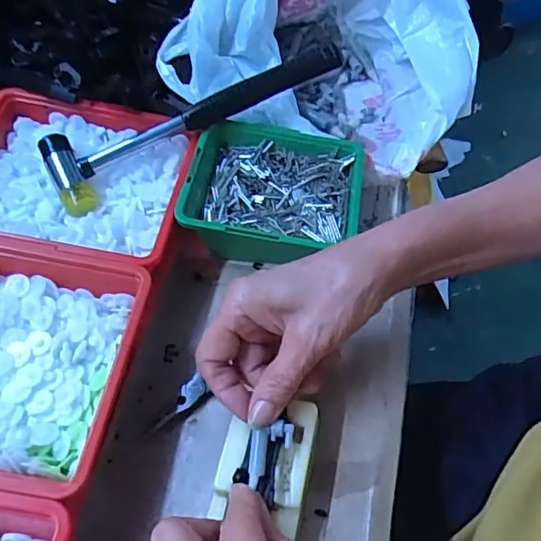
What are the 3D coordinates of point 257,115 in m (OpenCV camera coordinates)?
(-0.011, -0.127, 0.446)

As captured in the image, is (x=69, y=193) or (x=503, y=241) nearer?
(x=503, y=241)

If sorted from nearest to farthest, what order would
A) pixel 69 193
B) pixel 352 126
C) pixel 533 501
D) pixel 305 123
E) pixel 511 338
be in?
pixel 533 501
pixel 69 193
pixel 305 123
pixel 352 126
pixel 511 338

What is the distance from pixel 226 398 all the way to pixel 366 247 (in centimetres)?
11.5

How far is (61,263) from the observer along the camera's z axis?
353 millimetres

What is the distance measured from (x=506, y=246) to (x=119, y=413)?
263mm

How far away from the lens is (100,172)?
1.356 ft

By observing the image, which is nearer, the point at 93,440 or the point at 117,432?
the point at 93,440

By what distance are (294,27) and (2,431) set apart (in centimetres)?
43.7

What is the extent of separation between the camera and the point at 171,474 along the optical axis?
330mm

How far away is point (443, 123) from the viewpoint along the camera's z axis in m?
0.436

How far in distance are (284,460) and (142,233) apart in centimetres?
19.2

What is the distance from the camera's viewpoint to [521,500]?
0.320 meters

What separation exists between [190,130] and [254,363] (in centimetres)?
20.0

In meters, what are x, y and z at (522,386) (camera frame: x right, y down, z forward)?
(0.188, 0.087, 0.408)

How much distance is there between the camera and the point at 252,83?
16.50 inches

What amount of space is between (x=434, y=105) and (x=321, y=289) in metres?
0.234

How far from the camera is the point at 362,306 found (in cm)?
28.8

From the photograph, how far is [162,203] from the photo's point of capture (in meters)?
0.412

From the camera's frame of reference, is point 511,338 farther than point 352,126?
Yes

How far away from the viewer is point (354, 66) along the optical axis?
0.527 m

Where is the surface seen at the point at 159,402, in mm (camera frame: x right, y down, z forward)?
(-72, 86, 355)

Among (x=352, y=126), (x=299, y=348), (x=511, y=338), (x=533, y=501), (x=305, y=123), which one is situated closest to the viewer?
(x=299, y=348)
